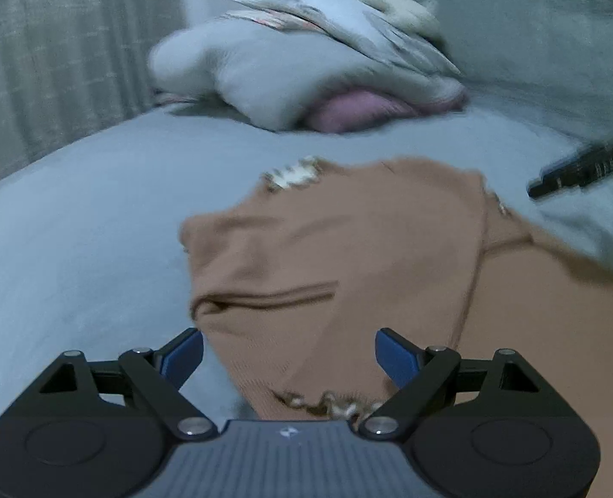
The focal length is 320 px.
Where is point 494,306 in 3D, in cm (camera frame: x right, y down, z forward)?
(15.1, 4.5, 22.0)

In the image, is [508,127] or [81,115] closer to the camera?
[508,127]

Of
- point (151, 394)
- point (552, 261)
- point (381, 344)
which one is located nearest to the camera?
point (151, 394)

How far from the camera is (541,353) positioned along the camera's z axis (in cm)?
17.8

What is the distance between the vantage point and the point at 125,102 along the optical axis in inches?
71.99

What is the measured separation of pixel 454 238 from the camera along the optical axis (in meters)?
0.28

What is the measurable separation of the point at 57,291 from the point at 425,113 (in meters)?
0.82

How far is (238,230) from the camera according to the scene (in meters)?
0.30

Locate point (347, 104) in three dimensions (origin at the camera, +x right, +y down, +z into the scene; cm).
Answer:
(8.3, -28.7, 58.6)

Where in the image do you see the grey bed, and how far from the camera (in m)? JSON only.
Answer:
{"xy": [61, 227], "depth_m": 0.392}

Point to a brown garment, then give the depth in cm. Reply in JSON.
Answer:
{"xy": [339, 253], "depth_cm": 28.1}

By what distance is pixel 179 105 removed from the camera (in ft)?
3.93

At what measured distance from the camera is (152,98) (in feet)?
6.42

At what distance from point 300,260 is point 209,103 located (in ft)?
3.50

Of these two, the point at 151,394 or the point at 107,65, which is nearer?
the point at 151,394

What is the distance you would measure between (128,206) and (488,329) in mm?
471

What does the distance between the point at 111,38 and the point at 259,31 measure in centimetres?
177.6

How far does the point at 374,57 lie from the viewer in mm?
576

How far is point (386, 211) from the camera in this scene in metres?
0.33
